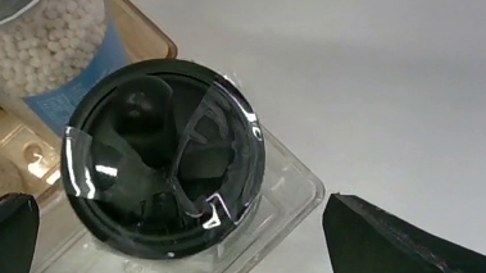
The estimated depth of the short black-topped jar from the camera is 5.1 in.
